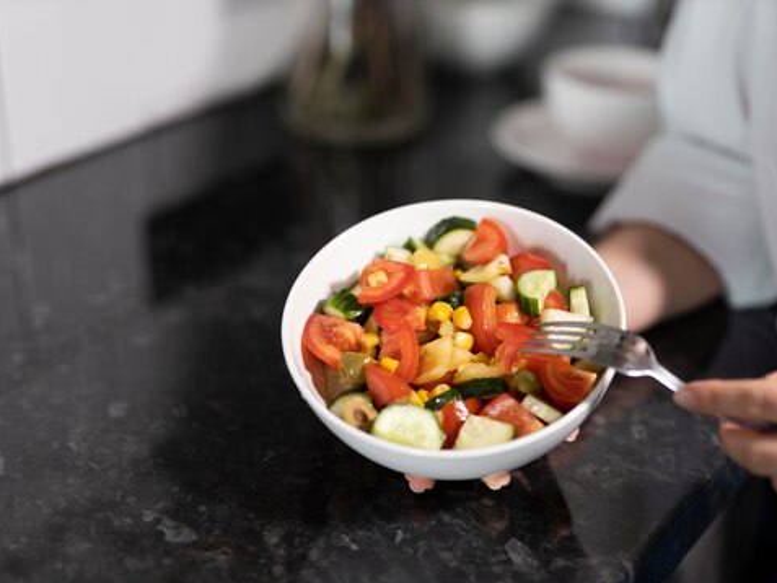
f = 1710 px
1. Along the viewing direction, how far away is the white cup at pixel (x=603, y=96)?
1.19 m
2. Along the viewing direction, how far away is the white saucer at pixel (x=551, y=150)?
1.20 m
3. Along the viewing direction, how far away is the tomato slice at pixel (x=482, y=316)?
0.85 m
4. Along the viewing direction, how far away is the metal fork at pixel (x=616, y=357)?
0.81 m
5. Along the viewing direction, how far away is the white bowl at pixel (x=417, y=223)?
0.90 m
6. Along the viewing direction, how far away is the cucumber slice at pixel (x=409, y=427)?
0.80 m
